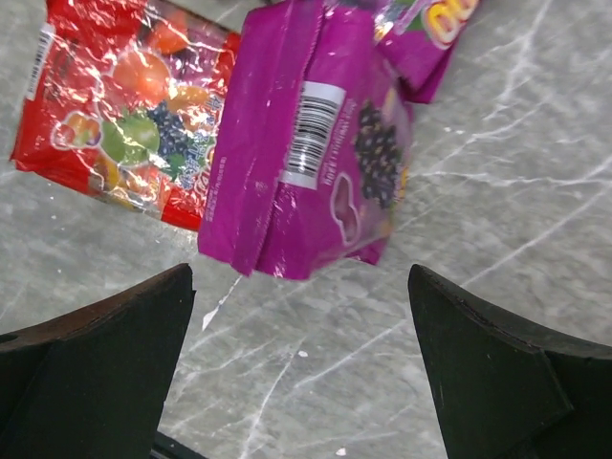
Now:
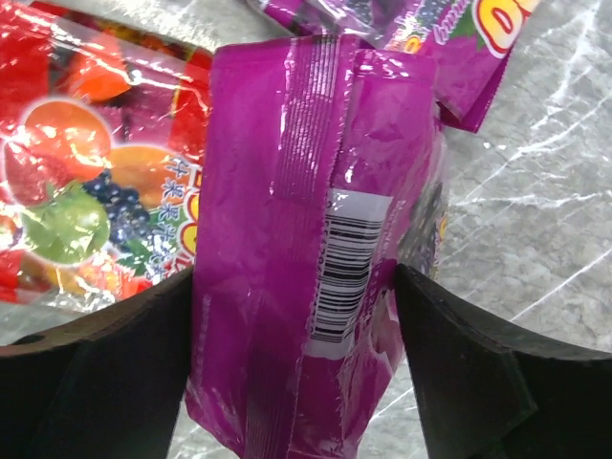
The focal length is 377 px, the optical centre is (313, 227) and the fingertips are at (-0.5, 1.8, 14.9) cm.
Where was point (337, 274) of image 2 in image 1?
[306, 130]
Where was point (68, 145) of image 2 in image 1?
[141, 81]
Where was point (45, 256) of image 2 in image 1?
[112, 157]
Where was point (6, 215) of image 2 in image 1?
[94, 120]
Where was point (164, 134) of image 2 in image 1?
[207, 79]
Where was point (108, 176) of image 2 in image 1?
[164, 105]
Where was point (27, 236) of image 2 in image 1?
[103, 140]
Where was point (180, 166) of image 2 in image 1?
[214, 103]
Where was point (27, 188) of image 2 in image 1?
[108, 108]
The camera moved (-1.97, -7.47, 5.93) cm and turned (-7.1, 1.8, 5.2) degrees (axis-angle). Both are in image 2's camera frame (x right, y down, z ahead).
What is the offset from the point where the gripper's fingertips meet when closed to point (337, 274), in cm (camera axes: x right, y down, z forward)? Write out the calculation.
Same point in image 1: (306, 130)
Lens distortion: small
Corrected for the turn = (306, 130) rotated by (7.1, -1.8, -5.2) degrees = (282, 80)
Parallax in y = 80 - 274 = -194 px
Pixels from centre = 80 - 227 = -147 px
Depth = (focal length · move down - pixels from centre · move ahead) / parallax = (377 · (-7.47) - (-147) · 5.93) / (-194) = (-2816.19 - (-871.71)) / (-194) = -1944.48 / (-194) = 10.0 cm
Right of the camera = (x - centre x) · depth / focal length = (337 - 313) · 10.0 / 377 = 0.6 cm
Down from the camera = (y - centre y) · depth / focal length = (274 - 227) · 10.0 / 377 = 1.2 cm
From the fingertips = (right, down, depth) - fingertips = (0.6, 1.2, 10.0) - (-0.5, 1.8, 14.9) = (1.1, -0.6, -4.9) cm
Would closing now pinch that exact spot? no
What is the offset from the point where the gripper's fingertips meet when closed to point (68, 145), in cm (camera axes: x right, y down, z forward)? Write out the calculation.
Same point in image 1: (141, 81)
Lens distortion: small
Corrected for the turn = (141, 81) rotated by (7.1, -1.8, -5.2) degrees = (100, 40)
Parallax in y = 40 - 145 = -105 px
Pixels from centre = 40 - 227 = -187 px
Depth = (focal length · move down - pixels from centre · move ahead) / parallax = (377 · (-7.47) - (-187) · 5.93) / (-105) = (-2816.19 - (-1108.91)) / (-105) = -1707.28 / (-105) = 16.3 cm
Right of the camera = (x - centre x) · depth / focal length = (68 - 313) · 16.3 / 377 = -10.6 cm
Down from the camera = (y - centre y) · depth / focal length = (145 - 227) · 16.3 / 377 = -3.5 cm
From the fingertips = (right, down, depth) - fingertips = (-10.6, -3.5, 16.3) - (-0.5, 1.8, 14.9) = (-10.1, -5.3, 1.4) cm
Would closing now pinch that exact spot? no
